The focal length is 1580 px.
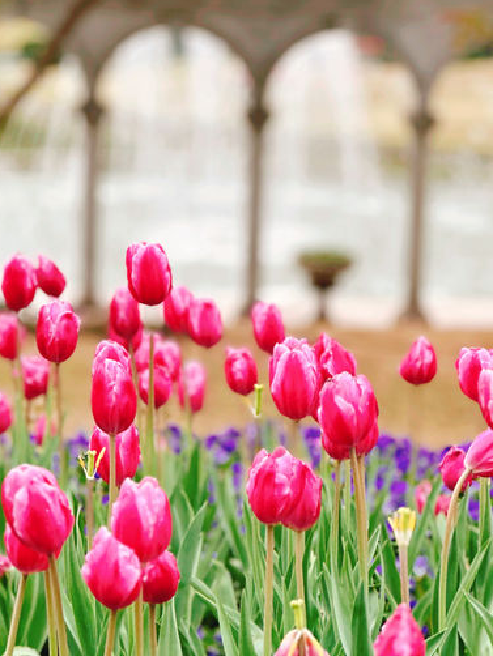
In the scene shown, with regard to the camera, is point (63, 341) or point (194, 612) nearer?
point (63, 341)

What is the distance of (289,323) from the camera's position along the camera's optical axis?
55.6 feet

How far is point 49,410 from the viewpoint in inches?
138

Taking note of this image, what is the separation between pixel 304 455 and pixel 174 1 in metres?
12.2

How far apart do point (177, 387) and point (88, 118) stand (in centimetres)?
1182

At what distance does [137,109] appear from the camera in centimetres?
3621

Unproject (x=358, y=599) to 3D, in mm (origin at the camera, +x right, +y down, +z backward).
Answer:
(158, 381, -2215)

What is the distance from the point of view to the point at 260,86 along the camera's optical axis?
15.5 m

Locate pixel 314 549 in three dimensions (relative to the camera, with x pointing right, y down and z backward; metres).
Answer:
(0.12, 0.40, -2.83)

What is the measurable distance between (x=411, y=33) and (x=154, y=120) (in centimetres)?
2019

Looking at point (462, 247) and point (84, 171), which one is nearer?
point (84, 171)

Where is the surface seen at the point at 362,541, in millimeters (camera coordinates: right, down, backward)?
(166, 305, -2249)

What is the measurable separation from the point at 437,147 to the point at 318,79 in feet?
13.0

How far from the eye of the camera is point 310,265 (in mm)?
16237

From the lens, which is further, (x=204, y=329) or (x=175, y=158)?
(x=175, y=158)

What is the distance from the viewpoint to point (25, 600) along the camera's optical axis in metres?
2.88

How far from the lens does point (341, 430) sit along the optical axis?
2.11 metres

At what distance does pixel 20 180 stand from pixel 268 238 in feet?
18.9

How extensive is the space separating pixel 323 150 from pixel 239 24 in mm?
20218

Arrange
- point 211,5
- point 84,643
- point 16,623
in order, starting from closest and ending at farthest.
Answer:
point 16,623, point 84,643, point 211,5

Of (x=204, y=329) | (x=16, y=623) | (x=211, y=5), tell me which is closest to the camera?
(x=16, y=623)

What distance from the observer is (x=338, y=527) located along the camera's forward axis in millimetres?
2560

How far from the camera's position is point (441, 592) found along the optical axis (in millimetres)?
2381
